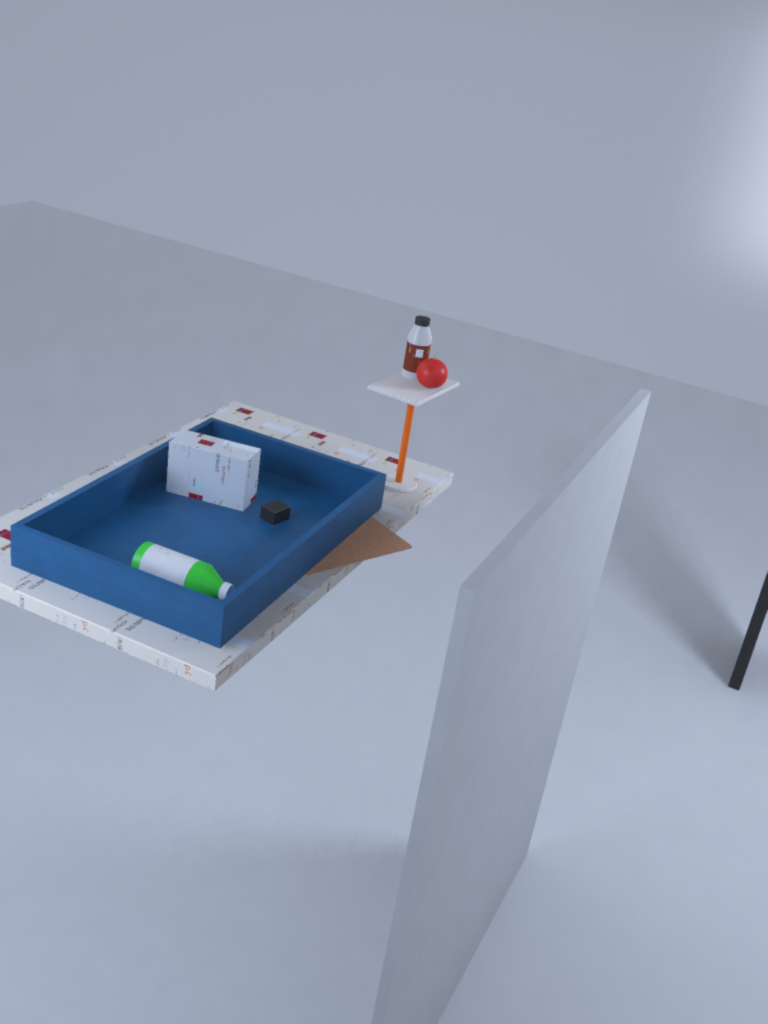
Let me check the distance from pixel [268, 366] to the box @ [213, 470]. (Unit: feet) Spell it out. eleven feet
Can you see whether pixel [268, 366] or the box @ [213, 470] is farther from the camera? pixel [268, 366]
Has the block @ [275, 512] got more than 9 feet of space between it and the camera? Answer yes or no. no
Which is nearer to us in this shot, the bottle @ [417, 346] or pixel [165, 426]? the bottle @ [417, 346]
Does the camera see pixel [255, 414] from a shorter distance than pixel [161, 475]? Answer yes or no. no
